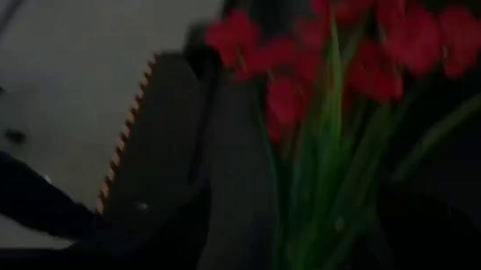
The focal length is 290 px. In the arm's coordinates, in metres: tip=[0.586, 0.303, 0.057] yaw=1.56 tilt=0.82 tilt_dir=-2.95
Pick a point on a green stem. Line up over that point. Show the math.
Green stem: at (474, 104)
Going straight down, the gripper lands at: (300, 197)
Gap right in the picture ~ 0.085 m
Gap up in the picture ~ 0.048 m
Picture right, in the arm's axes = (cos(yaw), sin(yaw)) = (cos(1.56), sin(1.56)) = (0.011, 1.000)
Picture up, in the arm's axes = (-sin(yaw), cos(yaw)) = (-1.000, 0.011)
Move = gap right * picture right + gap up * picture up = 0.085 * (0.011, 1.000) + 0.048 * (-1.000, 0.011) = (-0.047, 0.086) m
Target = tip + move = (0.586, 0.303) + (-0.047, 0.086) = (0.539, 0.389) m
Distance to move = sqrt((-0.047)**2 + 0.086**2) = 0.098 m
Lined up before moving (within 0.02 m)? 0.098 >= 0.02, so no
